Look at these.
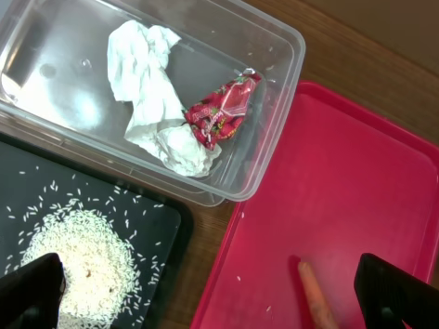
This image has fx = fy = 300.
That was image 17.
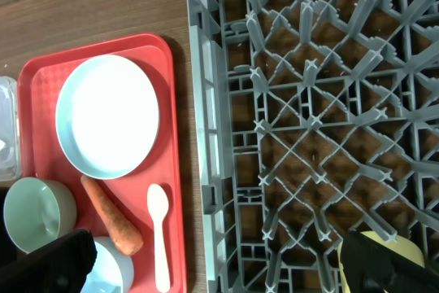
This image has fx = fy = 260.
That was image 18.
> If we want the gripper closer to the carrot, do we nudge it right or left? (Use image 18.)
left
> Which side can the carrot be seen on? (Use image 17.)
right
